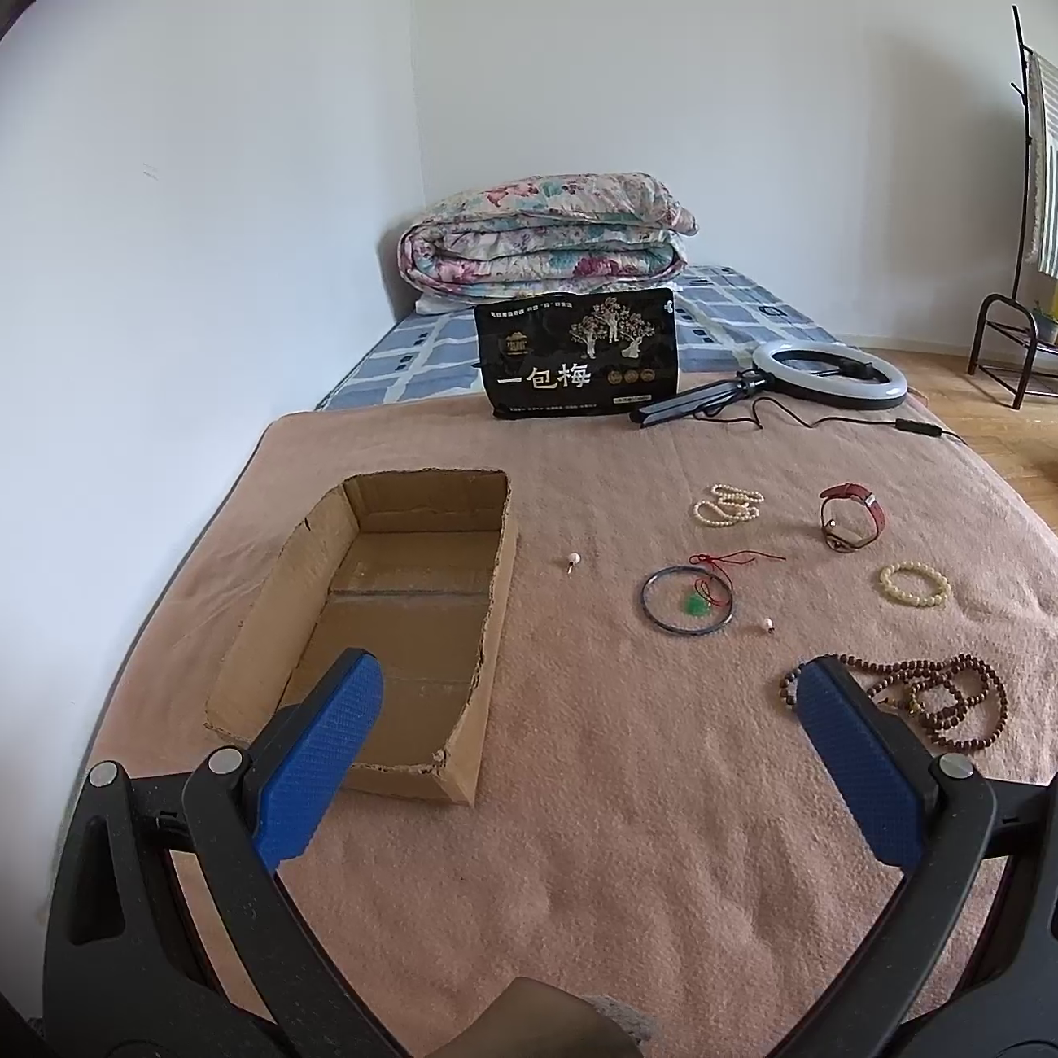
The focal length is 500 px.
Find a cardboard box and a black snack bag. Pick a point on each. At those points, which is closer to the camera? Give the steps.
Cardboard box: pixel (400, 563), depth ~ 41.1 cm
Black snack bag: pixel (553, 354), depth ~ 58.1 cm
Comparison: 41.1 < 58.1
Closer to the camera: cardboard box
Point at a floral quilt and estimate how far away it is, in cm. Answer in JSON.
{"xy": [589, 233], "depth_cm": 110.4}
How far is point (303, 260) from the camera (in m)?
0.71
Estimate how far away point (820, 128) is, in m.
1.25
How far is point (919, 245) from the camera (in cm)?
147.6
